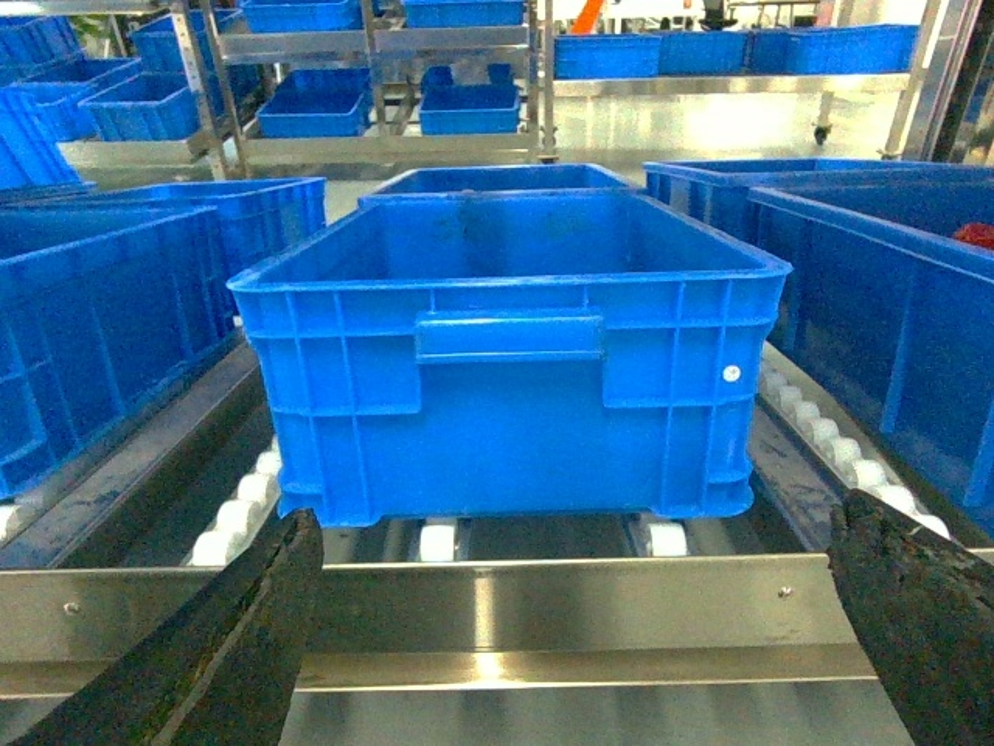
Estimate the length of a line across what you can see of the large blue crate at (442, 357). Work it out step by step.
Actual span ≈ 28.7 cm
Edges: (261, 362), (760, 350)
Span in the image = √((760 - 261)² + (362 - 350)²) = 499 px
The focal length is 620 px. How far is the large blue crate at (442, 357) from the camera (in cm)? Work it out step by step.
Distance = focal length × actual span / span in the image = 620 × 28.7 / 499 = 35.7 cm
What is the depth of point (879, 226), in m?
0.47
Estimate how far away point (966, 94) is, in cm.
89.7
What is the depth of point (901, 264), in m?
0.45
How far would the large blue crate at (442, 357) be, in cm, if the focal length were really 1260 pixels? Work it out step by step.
Distance = focal length × actual span / span in the image = 1260 × 28.7 / 499 = 72.5 cm
